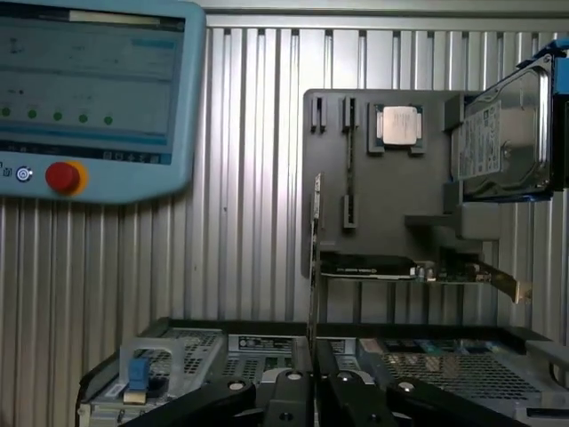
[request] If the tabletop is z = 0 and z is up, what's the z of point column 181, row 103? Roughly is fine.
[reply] It's 36 mm up.
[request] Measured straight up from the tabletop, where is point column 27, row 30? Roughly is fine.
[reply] Its height is 27 mm.
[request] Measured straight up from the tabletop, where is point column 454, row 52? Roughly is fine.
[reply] It's 0 mm up.
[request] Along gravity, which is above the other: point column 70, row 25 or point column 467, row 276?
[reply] Point column 467, row 276 is higher.
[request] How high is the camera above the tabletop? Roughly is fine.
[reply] It's 409 mm up.
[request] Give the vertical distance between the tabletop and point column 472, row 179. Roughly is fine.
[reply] It's 62 mm up.
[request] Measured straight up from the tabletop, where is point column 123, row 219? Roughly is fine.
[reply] It's 0 mm up.
